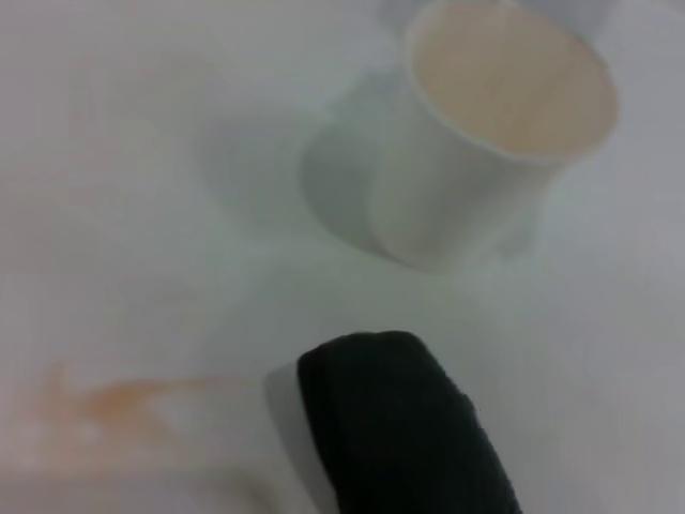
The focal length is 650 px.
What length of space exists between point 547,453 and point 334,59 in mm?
192

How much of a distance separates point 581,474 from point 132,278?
167 mm

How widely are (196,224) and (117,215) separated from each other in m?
0.028

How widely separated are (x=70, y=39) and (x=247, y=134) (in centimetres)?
8.6

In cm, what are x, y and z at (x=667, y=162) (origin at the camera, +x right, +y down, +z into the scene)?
(15.8, -4.7, 31.4)

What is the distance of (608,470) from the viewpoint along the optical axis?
22.6cm

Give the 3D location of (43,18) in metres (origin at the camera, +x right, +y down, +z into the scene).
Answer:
(-0.124, -0.102, 0.279)

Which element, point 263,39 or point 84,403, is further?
point 263,39

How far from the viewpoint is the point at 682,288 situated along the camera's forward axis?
275mm

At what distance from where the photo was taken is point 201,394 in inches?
8.27

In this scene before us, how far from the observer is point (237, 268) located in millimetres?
236

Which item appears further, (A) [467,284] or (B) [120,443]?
(A) [467,284]

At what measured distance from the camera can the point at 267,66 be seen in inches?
11.49

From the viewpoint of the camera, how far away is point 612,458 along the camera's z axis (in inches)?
9.00

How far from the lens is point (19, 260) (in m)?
0.221

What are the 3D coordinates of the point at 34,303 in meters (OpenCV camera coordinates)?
(-0.098, 0.014, 0.214)

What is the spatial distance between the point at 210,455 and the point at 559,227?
0.562ft

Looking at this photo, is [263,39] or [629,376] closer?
[629,376]

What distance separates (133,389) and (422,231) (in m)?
0.112

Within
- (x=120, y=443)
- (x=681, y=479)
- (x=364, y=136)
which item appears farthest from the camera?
(x=364, y=136)

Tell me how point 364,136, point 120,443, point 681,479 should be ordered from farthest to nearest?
point 364,136, point 681,479, point 120,443

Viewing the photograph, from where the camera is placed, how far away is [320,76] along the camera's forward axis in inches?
11.66

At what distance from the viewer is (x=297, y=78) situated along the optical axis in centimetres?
29.2
